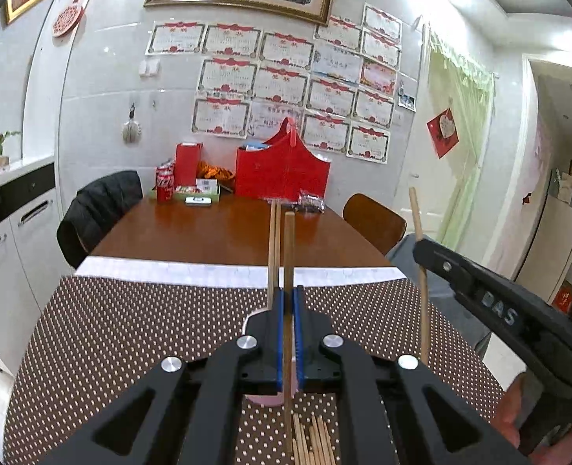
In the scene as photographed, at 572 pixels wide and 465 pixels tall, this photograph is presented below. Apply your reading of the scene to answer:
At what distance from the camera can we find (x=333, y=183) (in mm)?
1334

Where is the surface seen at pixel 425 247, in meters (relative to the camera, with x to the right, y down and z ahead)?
(0.095, 0.010, 0.145)

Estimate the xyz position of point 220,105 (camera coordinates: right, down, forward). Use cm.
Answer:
(-31.5, -60.7, 101.9)

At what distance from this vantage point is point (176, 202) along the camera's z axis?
0.86m

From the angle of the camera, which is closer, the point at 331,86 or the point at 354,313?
the point at 354,313

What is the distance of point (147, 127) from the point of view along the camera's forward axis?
3.159 feet

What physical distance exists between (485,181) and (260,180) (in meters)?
2.06

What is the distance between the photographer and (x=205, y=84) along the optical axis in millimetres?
954

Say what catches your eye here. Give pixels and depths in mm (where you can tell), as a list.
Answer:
- pink cup (269, 399)
- dotted mat (126, 324): 309 mm

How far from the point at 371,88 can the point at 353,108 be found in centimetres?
18.6

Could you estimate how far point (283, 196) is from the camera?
108.1 centimetres

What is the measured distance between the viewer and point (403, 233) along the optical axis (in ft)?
2.79

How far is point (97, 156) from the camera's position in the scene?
0.94 meters

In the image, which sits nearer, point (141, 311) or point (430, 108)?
point (141, 311)

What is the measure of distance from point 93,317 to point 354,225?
43.13 inches

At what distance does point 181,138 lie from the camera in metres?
1.04

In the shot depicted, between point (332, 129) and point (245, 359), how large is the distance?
1.30 m

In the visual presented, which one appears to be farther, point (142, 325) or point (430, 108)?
point (430, 108)
